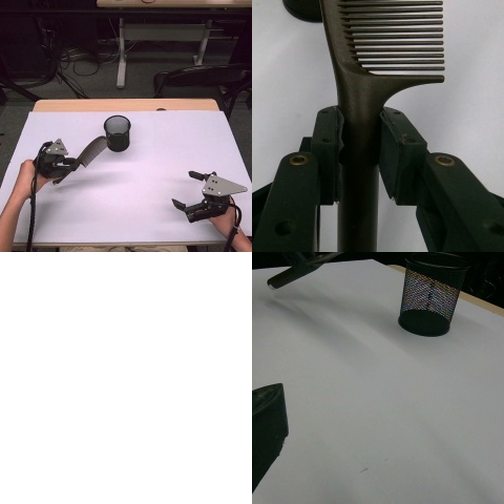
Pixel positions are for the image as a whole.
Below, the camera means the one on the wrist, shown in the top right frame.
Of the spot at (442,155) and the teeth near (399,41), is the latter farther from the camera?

yep

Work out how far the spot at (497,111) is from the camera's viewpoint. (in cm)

18.9

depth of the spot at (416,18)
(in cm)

9.9

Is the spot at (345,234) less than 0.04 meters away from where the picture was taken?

nope

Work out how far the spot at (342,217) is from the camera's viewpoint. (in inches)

3.9

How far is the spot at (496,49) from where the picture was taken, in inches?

8.3

